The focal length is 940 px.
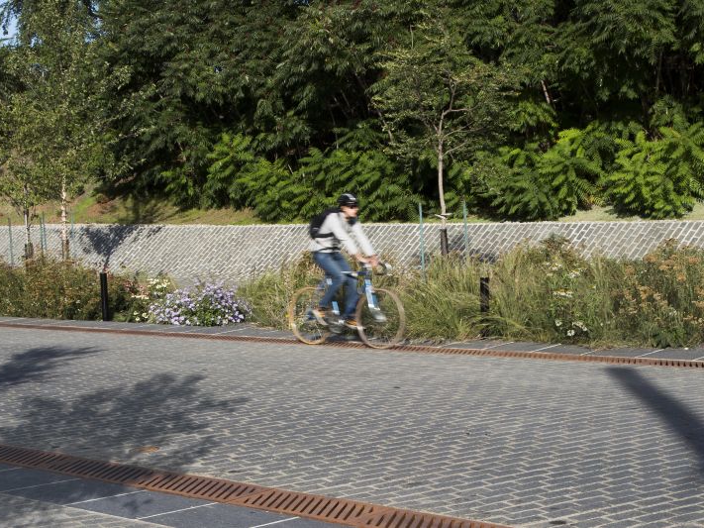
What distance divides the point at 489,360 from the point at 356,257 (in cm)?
225

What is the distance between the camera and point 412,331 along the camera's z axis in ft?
42.7

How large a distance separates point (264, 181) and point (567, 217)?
11.4 meters

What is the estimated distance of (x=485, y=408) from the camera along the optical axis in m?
8.00

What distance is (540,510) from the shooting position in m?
5.09

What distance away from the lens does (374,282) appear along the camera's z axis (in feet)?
47.1

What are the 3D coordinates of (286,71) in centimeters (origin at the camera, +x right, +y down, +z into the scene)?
(-207, -609, 2971)

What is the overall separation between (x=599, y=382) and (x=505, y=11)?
19035 millimetres

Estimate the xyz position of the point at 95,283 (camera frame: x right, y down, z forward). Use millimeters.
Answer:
(-5079, 392, 18571)

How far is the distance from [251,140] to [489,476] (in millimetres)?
29311

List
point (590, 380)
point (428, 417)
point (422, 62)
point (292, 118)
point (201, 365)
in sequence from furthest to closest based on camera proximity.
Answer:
point (292, 118) > point (422, 62) > point (201, 365) > point (590, 380) > point (428, 417)

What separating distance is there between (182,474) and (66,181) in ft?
71.5

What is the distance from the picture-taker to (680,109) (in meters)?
24.4

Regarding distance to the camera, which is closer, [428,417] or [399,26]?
[428,417]

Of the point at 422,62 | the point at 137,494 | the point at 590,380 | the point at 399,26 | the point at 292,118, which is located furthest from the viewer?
the point at 292,118

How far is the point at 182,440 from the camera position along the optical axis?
720 cm

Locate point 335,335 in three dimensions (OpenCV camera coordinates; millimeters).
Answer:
(-243, 1028, 13509)

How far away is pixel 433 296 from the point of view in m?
13.3

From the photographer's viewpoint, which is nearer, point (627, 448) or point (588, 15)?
point (627, 448)

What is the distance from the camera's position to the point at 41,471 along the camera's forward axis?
640 cm

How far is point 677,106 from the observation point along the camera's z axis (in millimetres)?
24413

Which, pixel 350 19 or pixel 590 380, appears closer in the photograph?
pixel 590 380

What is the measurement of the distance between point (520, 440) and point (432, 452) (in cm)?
70
